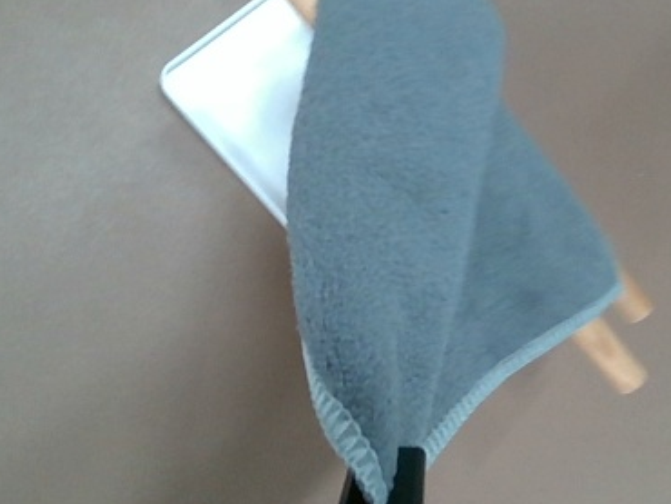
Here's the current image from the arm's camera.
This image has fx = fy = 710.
Q1. Estimate the camera's range to the point at (554, 477). (Unit: metres) Just the number.
A1. 0.424

Q2. Range to the point at (477, 475) (metres)? Just the number.
A2. 0.409

Q3. How do the point at (372, 339) and the point at (470, 26) compare, which is closer to the camera?
A3. point at (372, 339)

